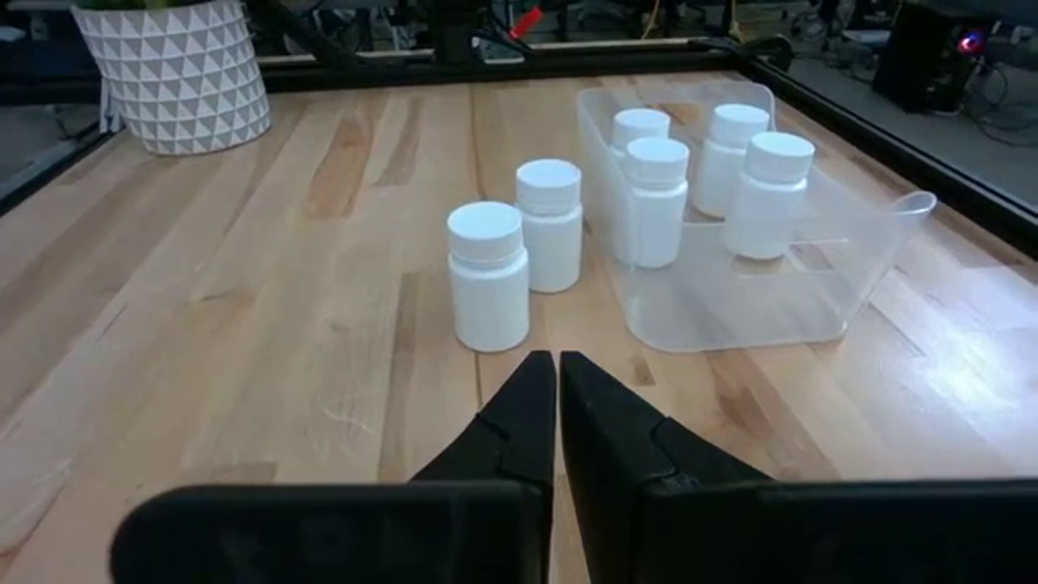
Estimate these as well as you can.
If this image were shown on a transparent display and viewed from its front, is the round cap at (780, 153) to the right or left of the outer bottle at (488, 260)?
Right.

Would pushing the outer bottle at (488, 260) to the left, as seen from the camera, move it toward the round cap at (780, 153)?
No.

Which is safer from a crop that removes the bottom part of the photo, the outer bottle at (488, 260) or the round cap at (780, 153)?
The round cap.

